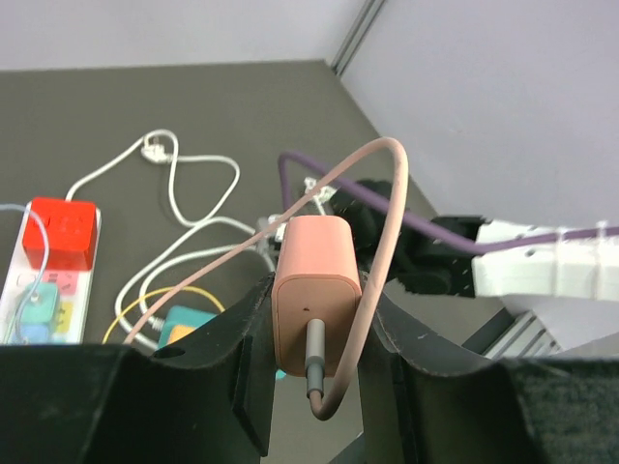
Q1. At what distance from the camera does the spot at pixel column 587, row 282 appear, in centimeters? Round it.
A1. 32 cm

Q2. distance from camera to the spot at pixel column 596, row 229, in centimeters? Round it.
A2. 33 cm

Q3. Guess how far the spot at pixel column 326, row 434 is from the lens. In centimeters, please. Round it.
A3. 49 cm

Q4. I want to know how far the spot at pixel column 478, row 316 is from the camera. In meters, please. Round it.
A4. 0.72 m

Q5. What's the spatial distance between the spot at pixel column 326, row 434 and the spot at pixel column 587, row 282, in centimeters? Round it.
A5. 36 cm

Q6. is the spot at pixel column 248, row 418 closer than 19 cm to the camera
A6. yes

